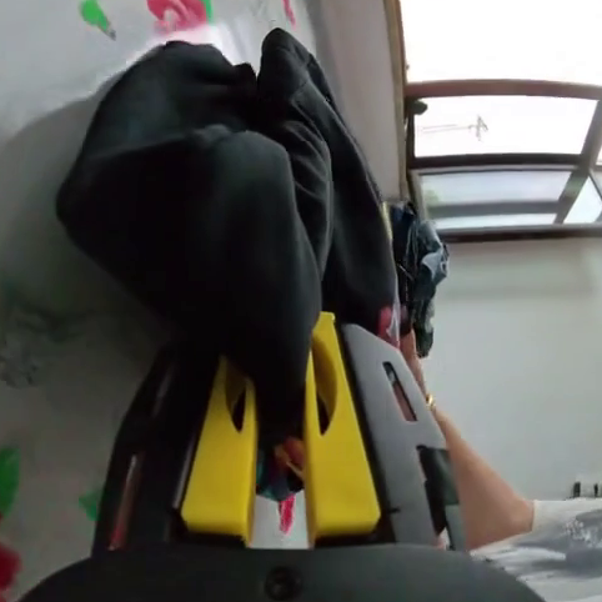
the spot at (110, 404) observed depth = 15.6 cm
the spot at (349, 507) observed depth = 6.2 cm
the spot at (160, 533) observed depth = 5.5 cm
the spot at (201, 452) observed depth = 7.1 cm
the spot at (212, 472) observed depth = 6.7 cm
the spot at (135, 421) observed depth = 7.6 cm
